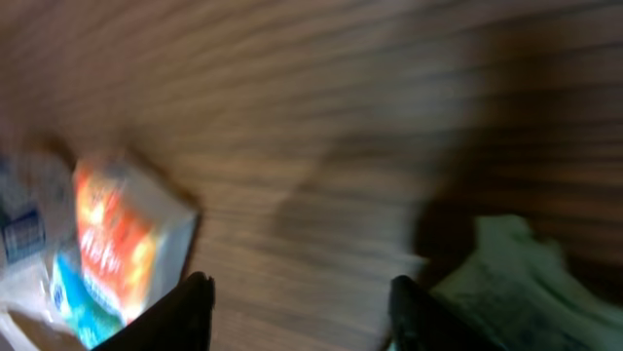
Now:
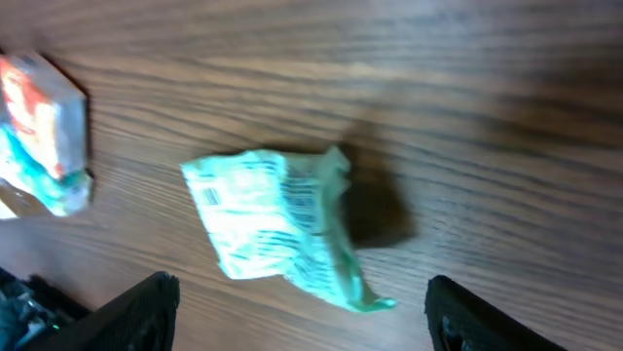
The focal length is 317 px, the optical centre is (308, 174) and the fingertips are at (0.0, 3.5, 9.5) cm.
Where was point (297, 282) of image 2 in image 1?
out of view
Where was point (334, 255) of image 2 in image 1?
out of view
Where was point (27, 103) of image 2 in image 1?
[115, 236]
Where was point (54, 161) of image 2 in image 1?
[134, 314]
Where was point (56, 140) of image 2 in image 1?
[149, 286]
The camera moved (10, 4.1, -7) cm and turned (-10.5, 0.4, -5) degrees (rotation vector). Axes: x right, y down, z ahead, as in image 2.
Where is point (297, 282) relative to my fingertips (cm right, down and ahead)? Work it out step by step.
Match in image 1: out of view, so can't triangulate
Estimated depth ≈ 14.1 cm
Right of the camera = (x − centre x) × depth ÷ focal length = (297 − 308) × 14.1 ÷ 317 = -0.5 cm
Down from the camera = (y − centre y) × depth ÷ focal length = (282 − 174) × 14.1 ÷ 317 = 4.8 cm
From the fingertips = (right, down, depth) − fingertips = (-0.5, 4.8, 14.1) − (0.0, 3.5, 9.5) = (-0.5, 1.3, 4.6) cm
Between the fingers? no
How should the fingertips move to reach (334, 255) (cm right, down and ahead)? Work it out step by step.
Match in image 1: out of view, so can't triangulate
Estimated depth ≈ 12.0 cm
Right of the camera = (x − centre x) × depth ÷ focal length = (334 − 308) × 12.0 ÷ 317 = 1.0 cm
Down from the camera = (y − centre y) × depth ÷ focal length = (255 − 174) × 12.0 ÷ 317 = 3.1 cm
From the fingertips = (right, down, depth) − fingertips = (1.0, 3.1, 12.0) − (0.0, 3.5, 9.5) = (1.0, -0.4, 2.5) cm
Between the fingers? no
